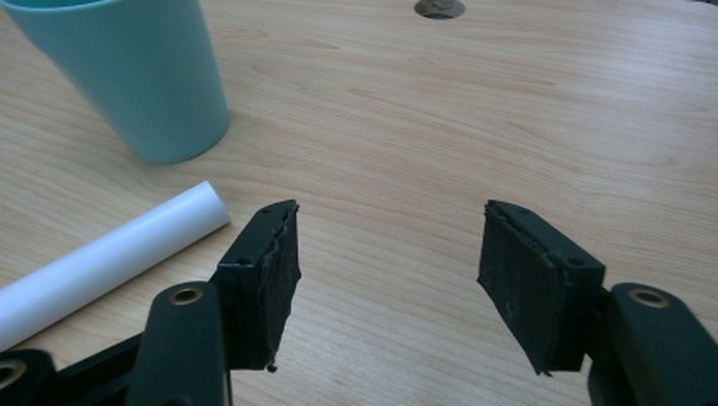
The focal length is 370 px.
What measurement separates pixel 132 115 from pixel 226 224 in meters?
0.081

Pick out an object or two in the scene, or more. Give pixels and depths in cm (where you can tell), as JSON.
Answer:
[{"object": "small dark round hole cover", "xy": [439, 5]}, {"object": "mug", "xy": [139, 76], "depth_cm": 18.9}]

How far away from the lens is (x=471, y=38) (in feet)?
1.052

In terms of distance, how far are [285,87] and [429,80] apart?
111 millimetres

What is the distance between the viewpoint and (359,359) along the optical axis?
0.157 metres

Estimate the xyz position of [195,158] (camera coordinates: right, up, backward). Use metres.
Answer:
(-0.106, 0.029, -0.240)

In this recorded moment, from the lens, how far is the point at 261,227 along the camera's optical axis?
8.5 centimetres

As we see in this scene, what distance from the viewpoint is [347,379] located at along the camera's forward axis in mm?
152

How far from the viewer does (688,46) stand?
0.297 metres

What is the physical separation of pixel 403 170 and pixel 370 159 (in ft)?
0.074

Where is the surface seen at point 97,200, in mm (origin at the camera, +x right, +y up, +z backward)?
(-157, 1, -220)

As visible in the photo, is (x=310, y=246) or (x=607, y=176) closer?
(x=310, y=246)

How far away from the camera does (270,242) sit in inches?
3.07

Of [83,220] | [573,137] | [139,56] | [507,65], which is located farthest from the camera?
[507,65]

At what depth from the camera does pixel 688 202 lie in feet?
0.657

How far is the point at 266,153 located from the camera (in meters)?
0.240

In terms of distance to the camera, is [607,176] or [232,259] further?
[607,176]

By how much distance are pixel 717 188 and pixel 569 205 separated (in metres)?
0.084
